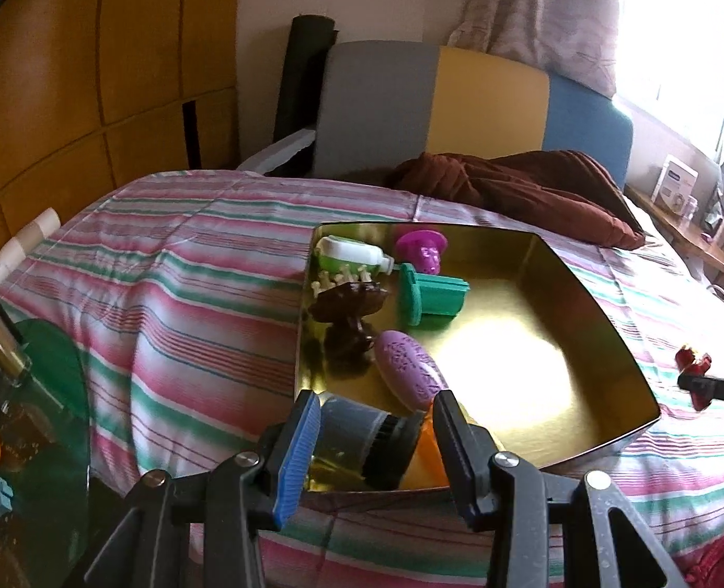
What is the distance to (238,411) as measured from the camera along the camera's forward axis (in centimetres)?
22.2

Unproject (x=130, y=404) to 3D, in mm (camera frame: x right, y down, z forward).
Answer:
(-191, 86, 201)

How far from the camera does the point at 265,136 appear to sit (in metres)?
1.323

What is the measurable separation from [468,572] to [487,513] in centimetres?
15.2

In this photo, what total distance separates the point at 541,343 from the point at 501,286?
3.62 inches

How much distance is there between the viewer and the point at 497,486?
6.5 centimetres

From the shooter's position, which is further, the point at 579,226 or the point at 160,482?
the point at 579,226

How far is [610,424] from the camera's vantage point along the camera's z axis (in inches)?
8.14

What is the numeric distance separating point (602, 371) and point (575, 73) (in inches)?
42.29

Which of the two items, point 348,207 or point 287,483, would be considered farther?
point 348,207

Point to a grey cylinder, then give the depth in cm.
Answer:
(362, 438), 15.8 cm

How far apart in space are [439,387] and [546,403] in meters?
0.113

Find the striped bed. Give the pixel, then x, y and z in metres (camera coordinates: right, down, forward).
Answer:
(173, 287), at (-0.220, -0.011, 0.331)

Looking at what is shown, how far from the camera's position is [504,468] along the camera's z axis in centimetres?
6.6

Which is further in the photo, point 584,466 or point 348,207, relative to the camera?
point 348,207

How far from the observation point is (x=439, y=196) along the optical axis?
1.779 ft

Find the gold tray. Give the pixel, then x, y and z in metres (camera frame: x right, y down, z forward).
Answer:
[639, 391], at (0.232, 0.079, 0.186)

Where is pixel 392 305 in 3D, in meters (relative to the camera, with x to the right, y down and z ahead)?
(0.031, 0.012, 0.322)

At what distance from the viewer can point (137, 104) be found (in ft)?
2.263

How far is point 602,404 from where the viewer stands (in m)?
0.225
